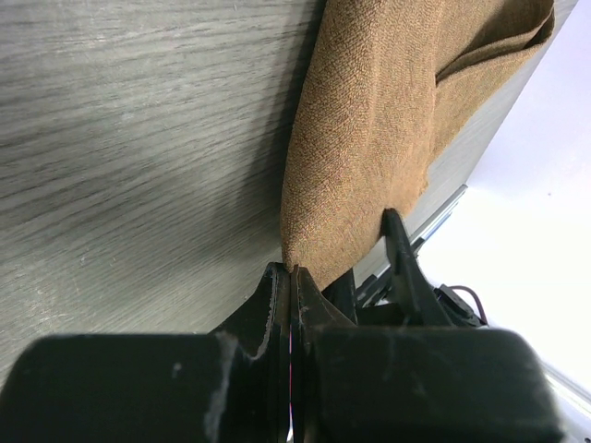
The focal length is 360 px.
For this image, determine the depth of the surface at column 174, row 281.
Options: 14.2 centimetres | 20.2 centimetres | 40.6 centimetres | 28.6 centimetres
14.2 centimetres
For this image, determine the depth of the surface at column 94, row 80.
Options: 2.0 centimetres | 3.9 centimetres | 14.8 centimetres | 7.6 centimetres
7.6 centimetres
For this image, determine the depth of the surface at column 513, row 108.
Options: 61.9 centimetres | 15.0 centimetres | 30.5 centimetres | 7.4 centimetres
61.9 centimetres
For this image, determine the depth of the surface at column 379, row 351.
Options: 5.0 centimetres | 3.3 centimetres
3.3 centimetres
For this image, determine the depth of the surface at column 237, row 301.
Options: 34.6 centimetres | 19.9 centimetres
19.9 centimetres
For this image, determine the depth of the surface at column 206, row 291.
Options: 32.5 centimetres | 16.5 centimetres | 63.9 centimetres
16.5 centimetres
